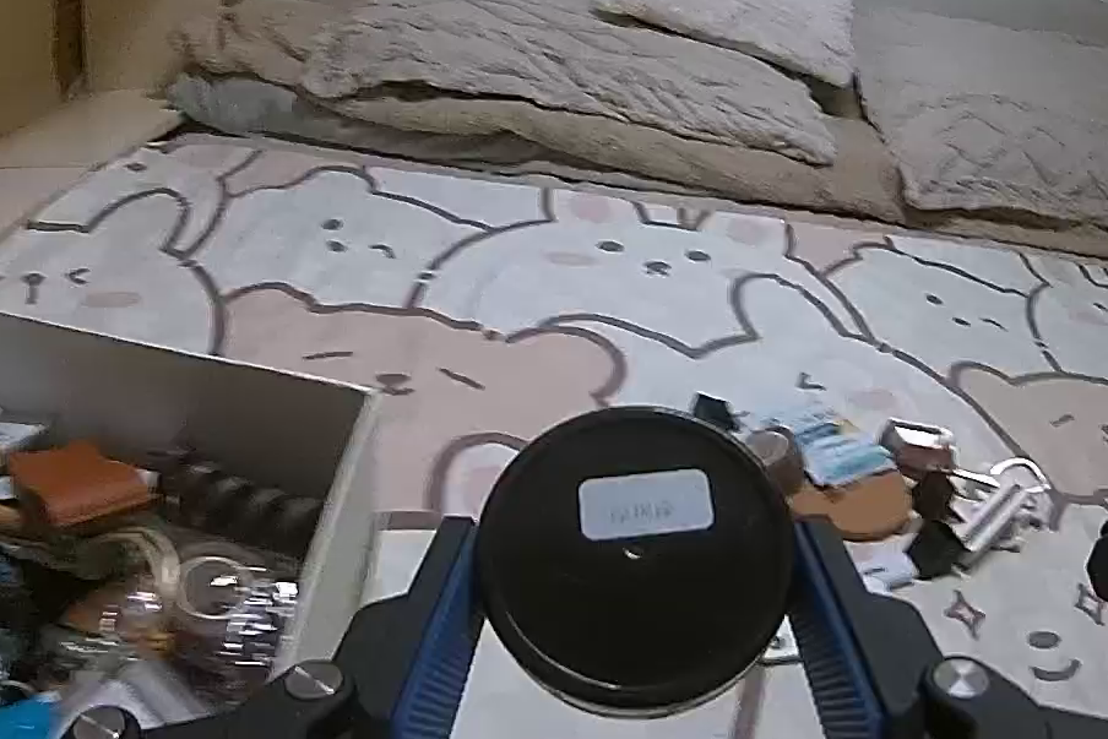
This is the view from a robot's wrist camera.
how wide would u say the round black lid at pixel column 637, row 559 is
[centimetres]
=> 5 centimetres, roughly.
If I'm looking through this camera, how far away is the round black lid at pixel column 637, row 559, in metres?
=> Roughly 0.11 metres from the viewpoint.
